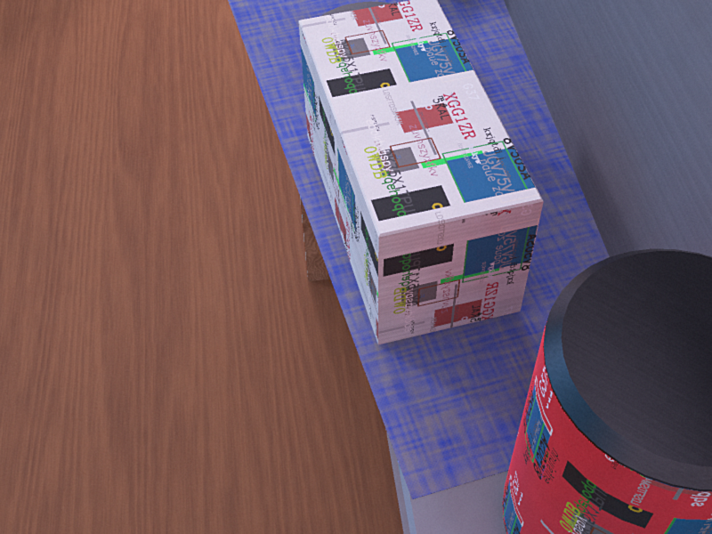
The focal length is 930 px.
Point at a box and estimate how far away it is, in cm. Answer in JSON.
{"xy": [416, 169], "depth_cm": 33.9}
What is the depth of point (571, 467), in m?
0.246
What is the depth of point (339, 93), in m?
0.365
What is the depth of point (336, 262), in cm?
40.1
